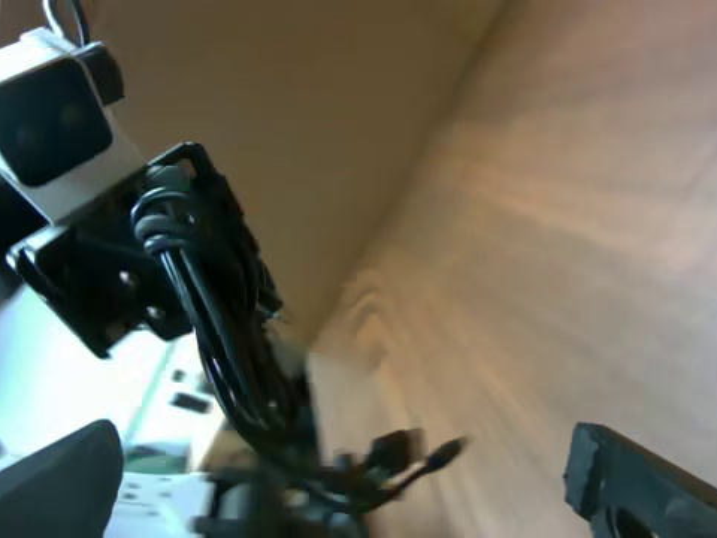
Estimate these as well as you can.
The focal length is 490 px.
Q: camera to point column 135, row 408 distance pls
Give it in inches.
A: Close to 97.2 inches.
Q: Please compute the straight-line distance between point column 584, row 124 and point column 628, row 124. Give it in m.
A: Close to 0.058 meters.
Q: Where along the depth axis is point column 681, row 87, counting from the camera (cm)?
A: I'd estimate 37.6 centimeters.
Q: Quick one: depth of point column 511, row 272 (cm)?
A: 47.1 centimeters.
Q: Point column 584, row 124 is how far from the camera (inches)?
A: Around 18.5 inches.
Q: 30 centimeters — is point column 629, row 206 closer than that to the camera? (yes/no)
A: No
